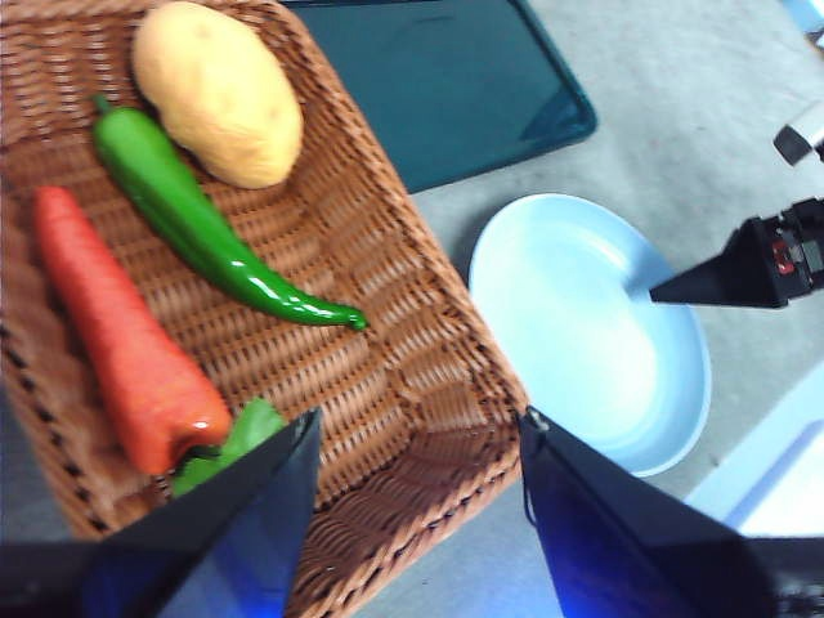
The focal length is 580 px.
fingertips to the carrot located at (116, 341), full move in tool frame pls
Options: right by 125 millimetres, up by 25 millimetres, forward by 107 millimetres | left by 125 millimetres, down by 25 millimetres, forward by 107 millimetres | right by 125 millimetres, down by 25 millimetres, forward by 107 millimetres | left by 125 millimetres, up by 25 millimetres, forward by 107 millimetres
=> left by 125 millimetres, down by 25 millimetres, forward by 107 millimetres
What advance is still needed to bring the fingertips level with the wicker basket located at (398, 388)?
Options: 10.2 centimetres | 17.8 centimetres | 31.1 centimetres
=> 17.8 centimetres
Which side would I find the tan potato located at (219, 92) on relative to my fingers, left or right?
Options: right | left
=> left
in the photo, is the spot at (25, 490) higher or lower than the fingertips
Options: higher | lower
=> lower
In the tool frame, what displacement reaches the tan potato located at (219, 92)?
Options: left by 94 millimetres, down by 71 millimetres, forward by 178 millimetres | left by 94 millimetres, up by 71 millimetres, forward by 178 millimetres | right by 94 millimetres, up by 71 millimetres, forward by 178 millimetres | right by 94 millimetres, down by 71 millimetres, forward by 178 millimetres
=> left by 94 millimetres, up by 71 millimetres, forward by 178 millimetres
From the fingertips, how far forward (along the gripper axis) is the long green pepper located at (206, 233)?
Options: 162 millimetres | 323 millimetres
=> 162 millimetres
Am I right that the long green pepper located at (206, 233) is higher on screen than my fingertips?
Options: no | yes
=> yes
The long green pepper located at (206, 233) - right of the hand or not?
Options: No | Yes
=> No
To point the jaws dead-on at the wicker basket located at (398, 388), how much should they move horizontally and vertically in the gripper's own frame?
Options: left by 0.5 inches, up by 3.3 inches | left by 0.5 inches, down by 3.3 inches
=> left by 0.5 inches, down by 3.3 inches
